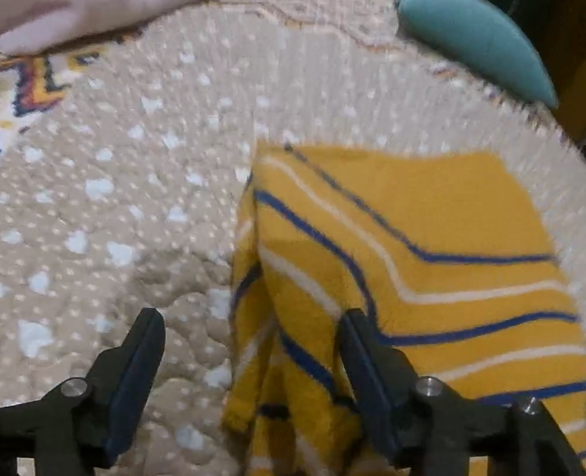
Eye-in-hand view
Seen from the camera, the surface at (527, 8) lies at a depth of 214 centimetres.
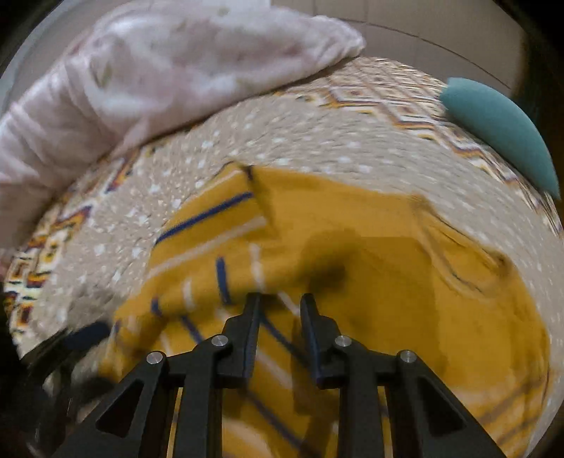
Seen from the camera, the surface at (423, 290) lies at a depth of 13 centimetres.
